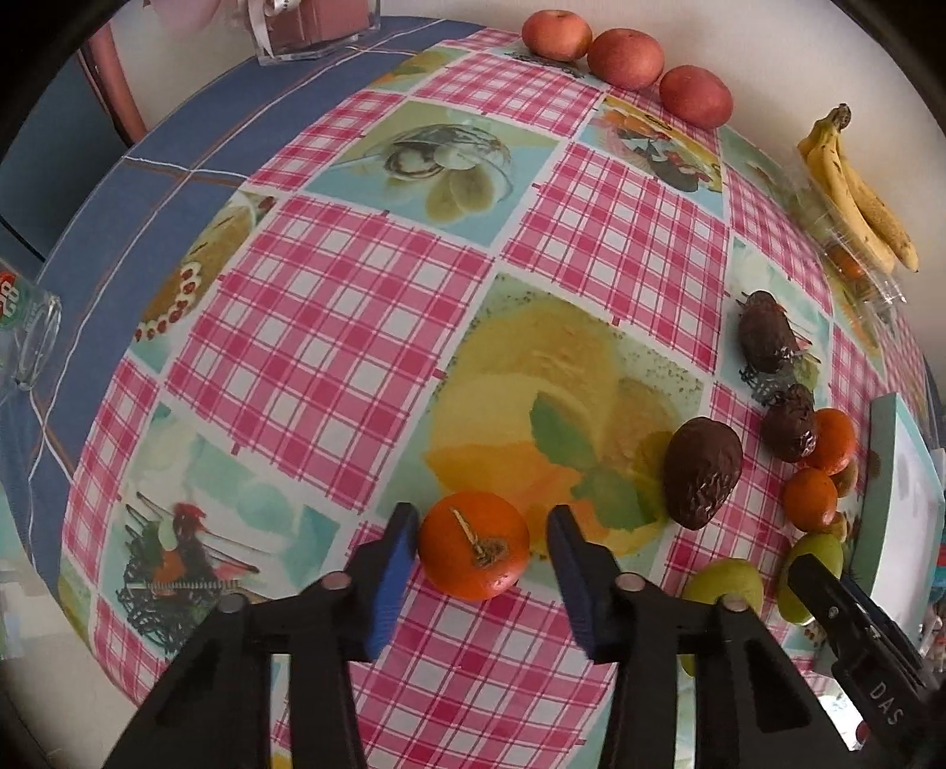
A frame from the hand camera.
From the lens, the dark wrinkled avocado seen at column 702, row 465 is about 116 millimeters away.
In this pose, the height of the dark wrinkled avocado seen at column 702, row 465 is 30 millimeters.
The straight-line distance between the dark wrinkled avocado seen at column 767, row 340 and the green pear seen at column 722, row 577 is 114 millimeters.
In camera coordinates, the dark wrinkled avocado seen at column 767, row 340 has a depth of 135 millimeters.
